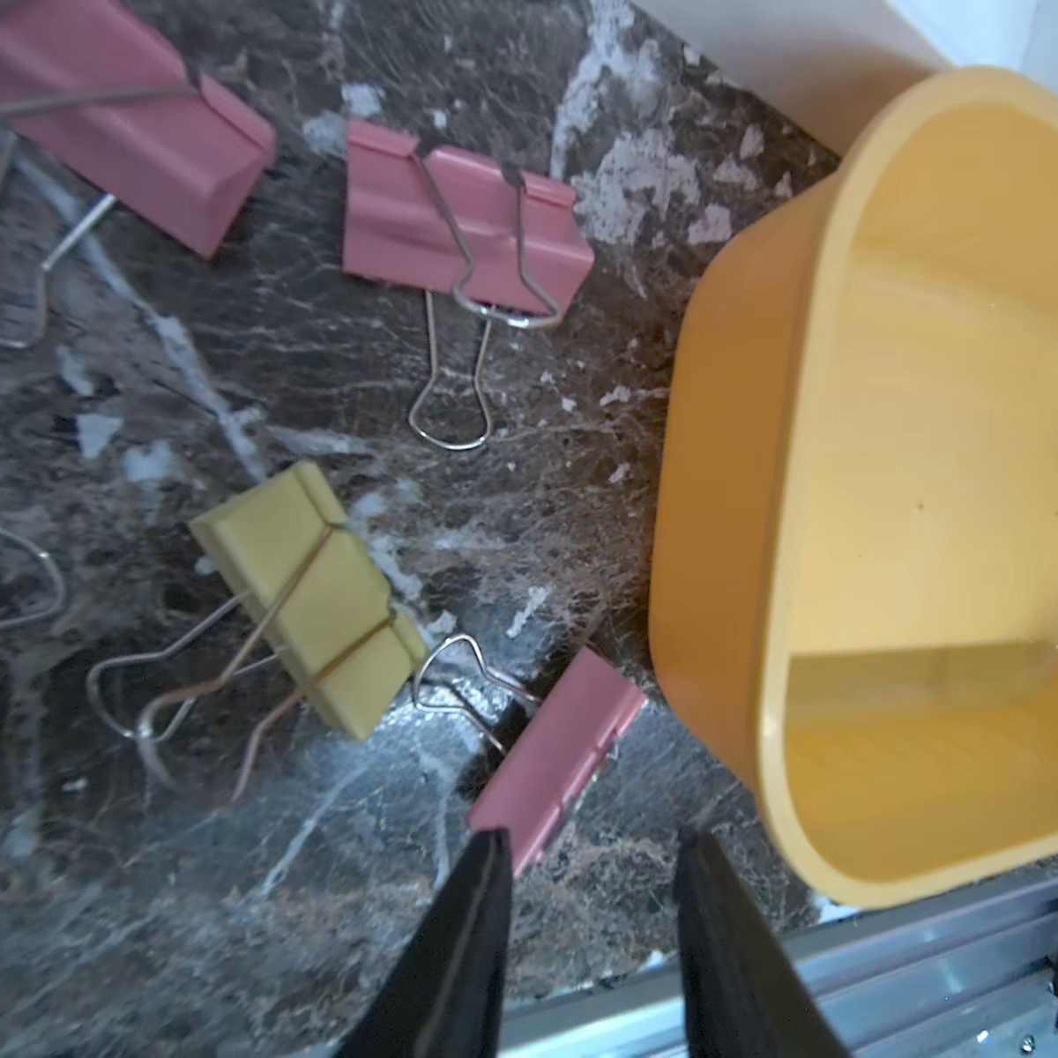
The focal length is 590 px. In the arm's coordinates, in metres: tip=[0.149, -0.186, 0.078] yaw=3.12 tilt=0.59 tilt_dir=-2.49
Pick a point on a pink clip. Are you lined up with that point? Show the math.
Pink clip: pixel (592, 703)
Where the gripper would land: (474, 709)
Offset right in the image ≈ 0.026 m
Offset up in the image ≈ 0.002 m
Image right, in the arm's axes = (cos(yaw), sin(yaw)) = (cos(3.12), sin(3.12)) = (-1.000, 0.022)
Image up, in the arm's axes = (-sin(yaw), cos(yaw)) = (-0.022, -1.000)
Move = offset right × image right + offset up × image up = 0.026 × (-1.000, 0.022) + 0.002 × (-0.022, -1.000) = (-0.026, -0.001) m
Goal = tip + move = (0.149, -0.186) + (-0.026, -0.001) = (0.123, -0.187) m
Length of the move = √((-0.026)² + (-0.001)²) = 0.026 m
Lined up (within 0.02 m)? 0.026 ≥ 0.02, so no
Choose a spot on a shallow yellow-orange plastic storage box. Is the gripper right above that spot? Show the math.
Shallow yellow-orange plastic storage box: pixel (998, 420)
Where the gripper would land: (474, 709)
Offset right in the image ≈ 0.200 m
Offset up in the image ≈ 0.072 m
Image right, in the arm's axes = (cos(yaw), sin(yaw)) = (cos(3.12), sin(3.12)) = (-1.000, 0.022)
Image up, in the arm's axes = (-sin(yaw), cos(yaw)) = (-0.022, -1.000)
Move = offset right × image right + offset up × image up = 0.200 × (-1.000, 0.022) + 0.072 × (-0.022, -1.000) = (-0.202, -0.068) m
Goal = tip + move = (0.149, -0.186) + (-0.202, -0.068) = (-0.053, -0.254) m
Length of the move = √((-0.202)² + (-0.068)²) = 0.213 m
Lined up (within 0.02 m)? 0.213 ≥ 0.02, so no
